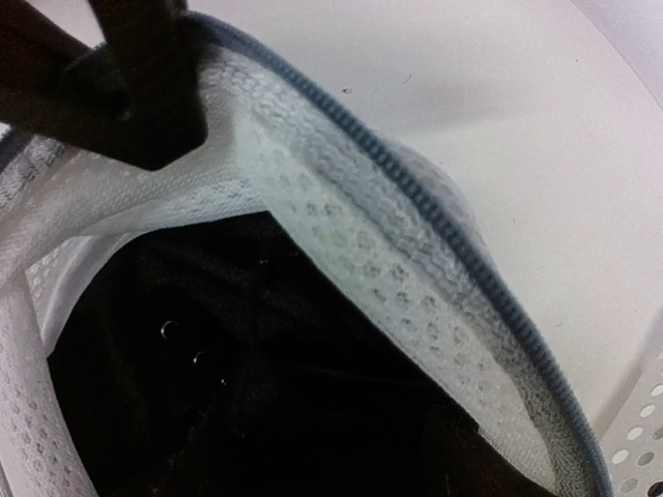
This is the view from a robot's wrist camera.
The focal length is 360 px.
Question: Report the depth value at point [584, 28]. (in inches) Return JSON.
Answer: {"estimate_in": 10.6}

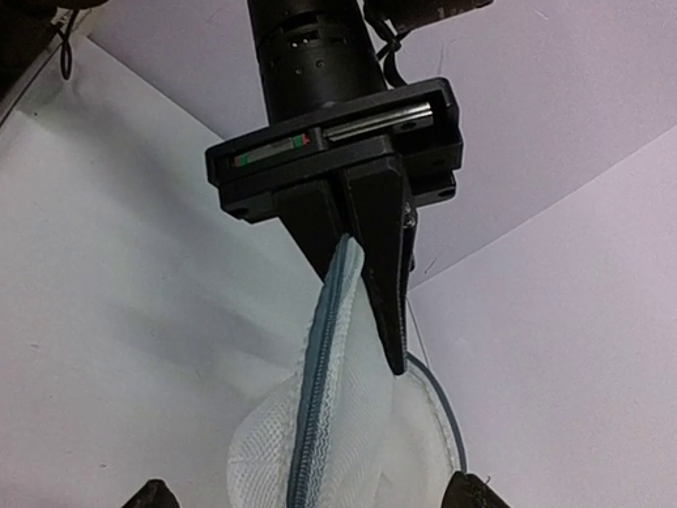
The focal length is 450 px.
Question: Report the depth value at point [187, 388]. (in inches) Return JSON.
Answer: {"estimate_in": 12.0}

